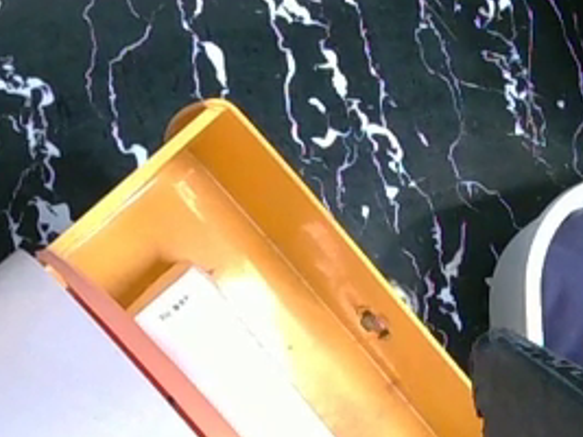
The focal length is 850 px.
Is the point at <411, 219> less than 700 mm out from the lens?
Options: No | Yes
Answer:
Yes
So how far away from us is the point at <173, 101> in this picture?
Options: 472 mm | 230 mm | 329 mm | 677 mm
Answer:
472 mm
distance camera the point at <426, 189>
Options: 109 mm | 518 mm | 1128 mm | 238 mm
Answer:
518 mm
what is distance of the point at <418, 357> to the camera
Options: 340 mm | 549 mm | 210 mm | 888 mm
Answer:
340 mm
